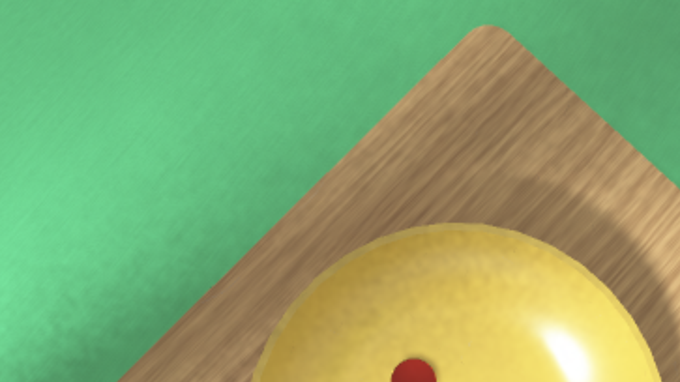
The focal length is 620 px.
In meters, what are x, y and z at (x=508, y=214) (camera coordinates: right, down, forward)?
(0.075, 0.010, 0.267)

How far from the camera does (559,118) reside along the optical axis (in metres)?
0.273

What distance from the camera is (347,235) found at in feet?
0.886

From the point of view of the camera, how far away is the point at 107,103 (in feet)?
0.955

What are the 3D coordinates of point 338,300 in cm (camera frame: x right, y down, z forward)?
(0.0, 4.4, 24.7)

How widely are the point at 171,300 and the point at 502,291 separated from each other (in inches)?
5.52

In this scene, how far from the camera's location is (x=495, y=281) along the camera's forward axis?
0.250 meters

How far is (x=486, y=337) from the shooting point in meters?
0.254

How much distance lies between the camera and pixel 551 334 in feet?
0.813

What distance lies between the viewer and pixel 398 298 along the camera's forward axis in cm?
25.4

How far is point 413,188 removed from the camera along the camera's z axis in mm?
272

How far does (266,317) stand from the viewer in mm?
266

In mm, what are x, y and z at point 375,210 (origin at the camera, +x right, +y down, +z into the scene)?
(16, 9, 271)
